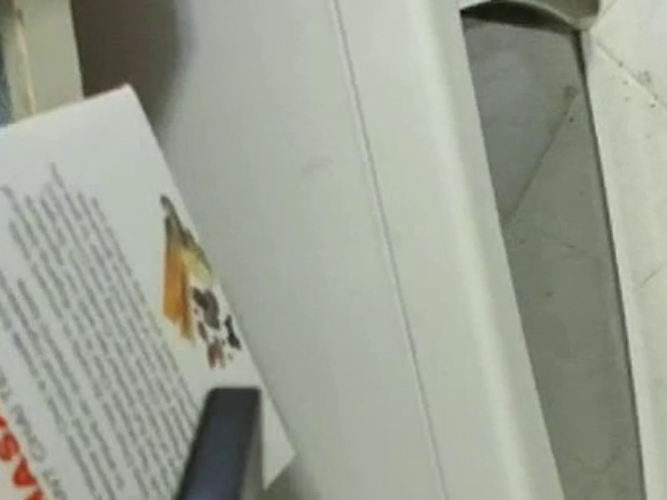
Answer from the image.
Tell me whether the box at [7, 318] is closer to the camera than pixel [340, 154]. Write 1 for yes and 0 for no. 1
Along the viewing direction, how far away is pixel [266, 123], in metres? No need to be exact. Roughly 0.37 metres.
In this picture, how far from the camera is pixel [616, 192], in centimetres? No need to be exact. It's about 59 centimetres away.
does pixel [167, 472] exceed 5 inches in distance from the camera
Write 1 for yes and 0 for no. 1
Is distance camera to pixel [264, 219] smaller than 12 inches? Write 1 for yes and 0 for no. 0
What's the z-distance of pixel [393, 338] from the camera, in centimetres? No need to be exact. Maybe 37 centimetres.
